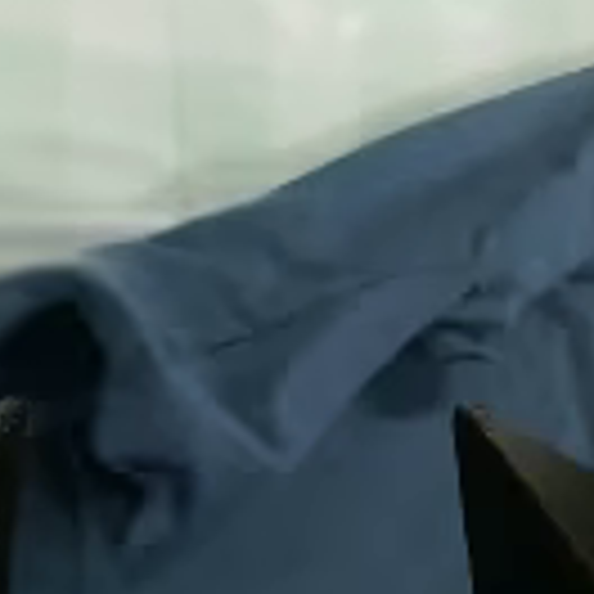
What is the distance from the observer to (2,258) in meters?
0.327

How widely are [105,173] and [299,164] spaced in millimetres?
74

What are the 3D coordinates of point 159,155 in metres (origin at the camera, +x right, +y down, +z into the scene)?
(-0.046, -0.047, 0.358)

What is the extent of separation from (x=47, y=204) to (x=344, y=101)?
0.124 meters

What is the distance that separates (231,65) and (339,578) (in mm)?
177

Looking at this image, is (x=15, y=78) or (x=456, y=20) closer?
(x=15, y=78)

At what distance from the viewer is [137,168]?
353 millimetres

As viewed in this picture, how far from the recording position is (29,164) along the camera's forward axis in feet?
1.095

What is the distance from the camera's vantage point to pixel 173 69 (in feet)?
1.191

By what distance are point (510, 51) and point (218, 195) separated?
155mm

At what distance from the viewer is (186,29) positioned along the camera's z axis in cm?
36.8

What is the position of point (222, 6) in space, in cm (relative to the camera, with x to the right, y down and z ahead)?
(-2.6, -10.2, 37.6)

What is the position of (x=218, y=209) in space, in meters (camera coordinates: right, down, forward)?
(-0.027, -0.030, 0.365)

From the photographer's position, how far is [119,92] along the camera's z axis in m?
0.352

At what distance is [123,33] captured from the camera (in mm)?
355

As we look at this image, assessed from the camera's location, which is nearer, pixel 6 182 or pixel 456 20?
pixel 6 182

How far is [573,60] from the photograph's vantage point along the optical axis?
1.531ft

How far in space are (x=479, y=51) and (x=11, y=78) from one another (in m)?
0.197

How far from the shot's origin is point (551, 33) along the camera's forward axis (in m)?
0.462

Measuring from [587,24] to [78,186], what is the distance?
0.827 ft
